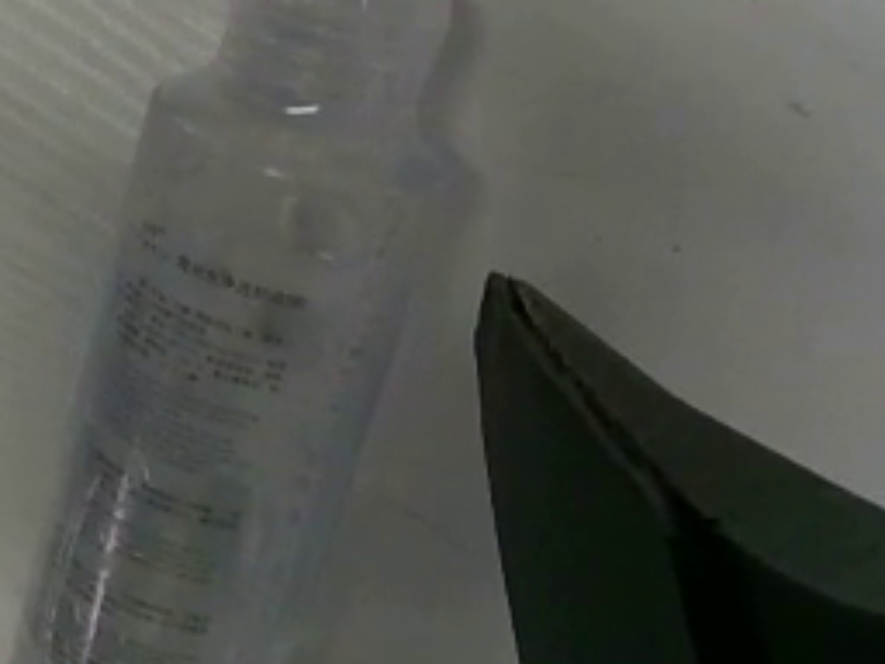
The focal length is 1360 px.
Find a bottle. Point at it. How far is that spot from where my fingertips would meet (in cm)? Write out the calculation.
Where the fingertips would meet: pixel (213, 306), depth ≈ 14.9 cm
Bottle: pixel (288, 178), depth ≈ 16.9 cm
Forward = object depth - fingertip depth = 16.9 - 14.9 = 2.0 cm
Right of the fingertips ≈ 0.9 cm
Down from the fingertips ≈ -1.4 cm
Straight-line distance = √(forward² + right² + down²) = √(2.0² + 0.9² + (-1.4)²) = 2.6 cm
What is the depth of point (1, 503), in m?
0.228
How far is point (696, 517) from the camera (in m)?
0.084
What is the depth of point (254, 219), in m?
0.169
